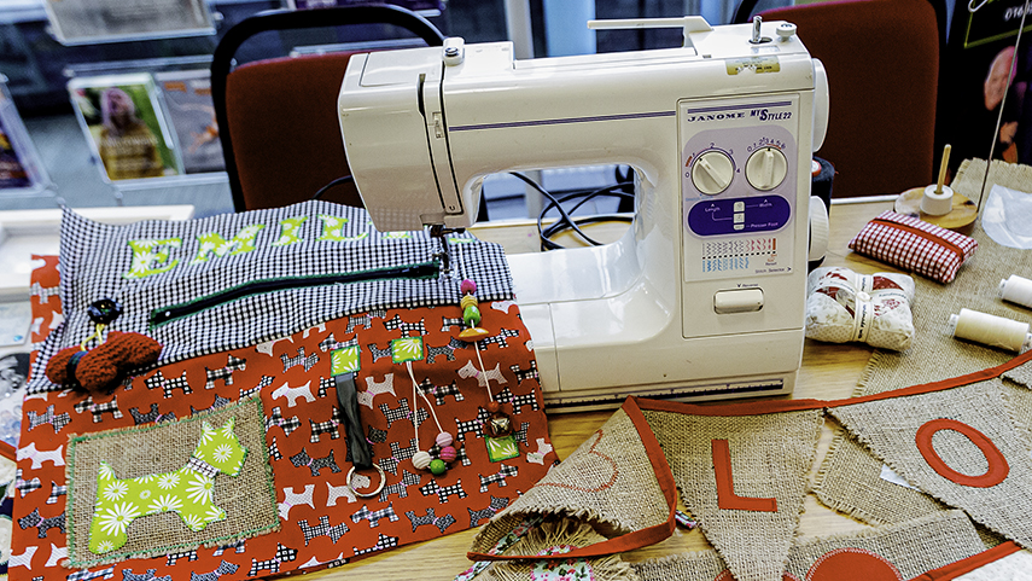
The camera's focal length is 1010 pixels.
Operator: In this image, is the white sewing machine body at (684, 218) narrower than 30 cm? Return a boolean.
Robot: false
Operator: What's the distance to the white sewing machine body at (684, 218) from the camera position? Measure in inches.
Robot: Around 30.3 in.
